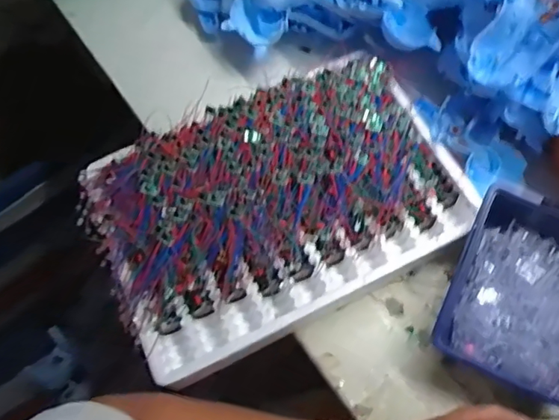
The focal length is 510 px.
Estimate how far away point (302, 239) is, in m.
0.492
